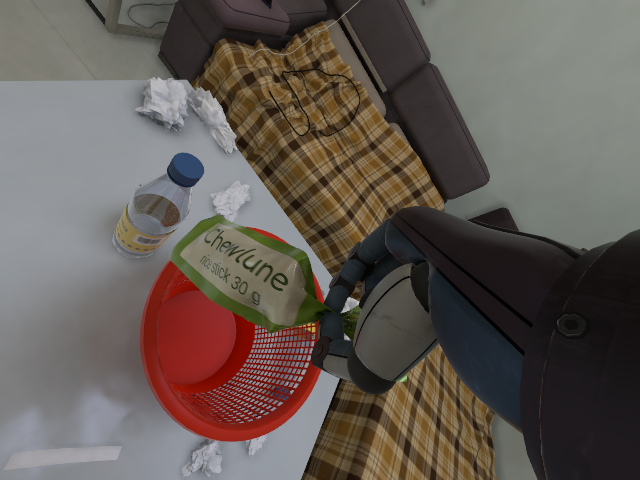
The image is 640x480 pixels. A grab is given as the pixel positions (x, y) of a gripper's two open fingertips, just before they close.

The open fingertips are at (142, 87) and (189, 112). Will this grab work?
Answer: Yes

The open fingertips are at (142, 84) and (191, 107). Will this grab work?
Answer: Yes

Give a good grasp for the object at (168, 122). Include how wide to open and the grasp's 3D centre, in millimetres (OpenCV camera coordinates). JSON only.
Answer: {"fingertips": [[140, 89], [190, 112]], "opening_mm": 90, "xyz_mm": [-313, -284, 499]}

